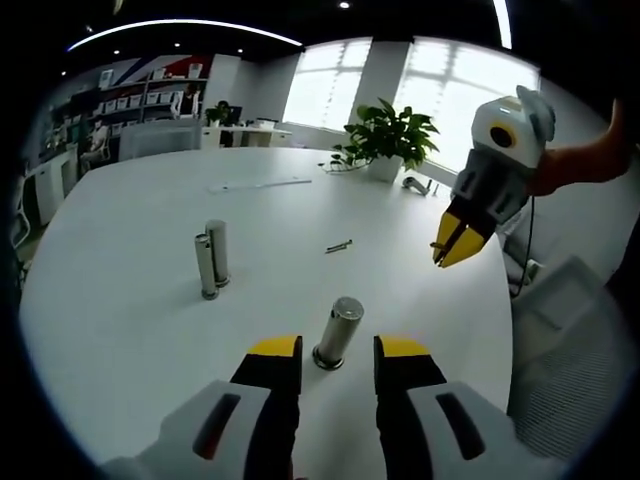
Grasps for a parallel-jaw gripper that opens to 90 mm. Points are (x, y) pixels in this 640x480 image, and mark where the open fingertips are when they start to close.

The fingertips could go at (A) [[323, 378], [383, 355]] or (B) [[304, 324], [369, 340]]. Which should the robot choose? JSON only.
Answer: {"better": "B", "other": "misses"}

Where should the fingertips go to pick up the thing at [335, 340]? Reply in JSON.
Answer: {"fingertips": [[305, 343], [362, 326]]}

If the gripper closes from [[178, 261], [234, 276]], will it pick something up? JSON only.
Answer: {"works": true}

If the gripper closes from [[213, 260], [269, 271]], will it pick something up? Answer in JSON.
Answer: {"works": false, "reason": "finger_hits_object"}

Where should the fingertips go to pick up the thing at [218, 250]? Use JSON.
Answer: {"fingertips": [[195, 252], [230, 263]]}

